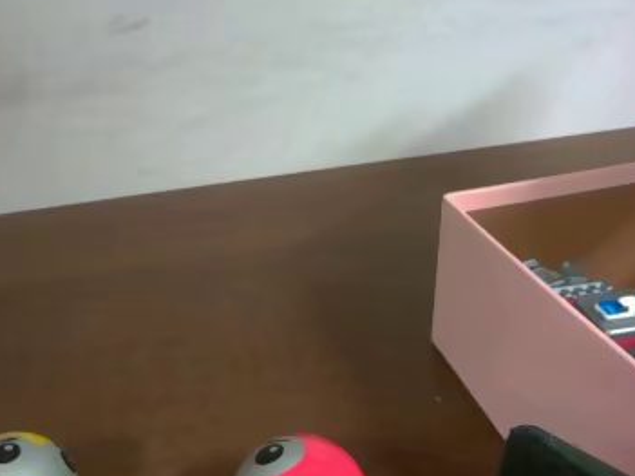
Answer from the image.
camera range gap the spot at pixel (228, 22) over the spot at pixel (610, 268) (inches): 6.4
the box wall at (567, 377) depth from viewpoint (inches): 10.4
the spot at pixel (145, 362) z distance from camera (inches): 14.7
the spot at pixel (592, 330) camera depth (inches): 9.6
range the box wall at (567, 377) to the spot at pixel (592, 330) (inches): 1.2
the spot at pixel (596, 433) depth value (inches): 9.9
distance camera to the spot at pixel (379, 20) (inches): 23.2
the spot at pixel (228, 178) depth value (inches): 24.6
